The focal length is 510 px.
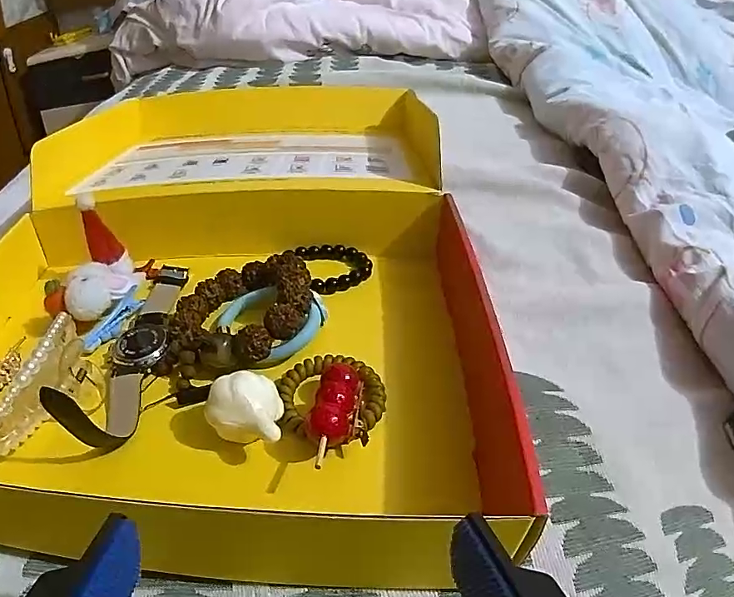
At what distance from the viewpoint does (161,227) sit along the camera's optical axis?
1.202 ft

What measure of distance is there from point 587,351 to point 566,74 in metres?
0.516

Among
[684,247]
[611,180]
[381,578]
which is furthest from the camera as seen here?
[611,180]

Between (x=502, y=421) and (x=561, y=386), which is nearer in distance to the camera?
(x=502, y=421)

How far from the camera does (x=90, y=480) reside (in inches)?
8.23

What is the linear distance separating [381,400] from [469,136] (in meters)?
0.437

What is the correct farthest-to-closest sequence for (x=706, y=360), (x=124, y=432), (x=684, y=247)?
(x=684, y=247), (x=706, y=360), (x=124, y=432)

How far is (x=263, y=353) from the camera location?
0.255 meters

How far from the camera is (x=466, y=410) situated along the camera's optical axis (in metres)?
0.258

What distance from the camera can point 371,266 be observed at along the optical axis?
1.172ft

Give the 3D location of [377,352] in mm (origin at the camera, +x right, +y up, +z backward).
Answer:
(6, -30, -290)

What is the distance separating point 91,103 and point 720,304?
1.642 meters

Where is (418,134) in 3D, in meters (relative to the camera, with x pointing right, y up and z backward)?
(0.050, 0.152, -0.461)

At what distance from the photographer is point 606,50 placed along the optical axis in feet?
2.831

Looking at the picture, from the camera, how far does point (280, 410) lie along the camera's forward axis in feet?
0.745

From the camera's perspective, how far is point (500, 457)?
19.8cm

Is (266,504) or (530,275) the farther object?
(530,275)

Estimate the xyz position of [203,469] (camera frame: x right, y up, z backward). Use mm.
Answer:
(-75, -78, -219)

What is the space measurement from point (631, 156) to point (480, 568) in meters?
0.461

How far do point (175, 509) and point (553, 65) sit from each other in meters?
0.762

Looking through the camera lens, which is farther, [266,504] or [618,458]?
[618,458]

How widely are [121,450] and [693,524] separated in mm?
304

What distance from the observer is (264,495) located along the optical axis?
210 mm
